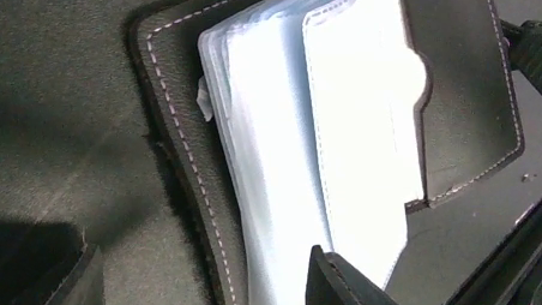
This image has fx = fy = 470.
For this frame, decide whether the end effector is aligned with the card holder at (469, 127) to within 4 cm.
No
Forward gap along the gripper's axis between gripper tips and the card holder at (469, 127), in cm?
8.6
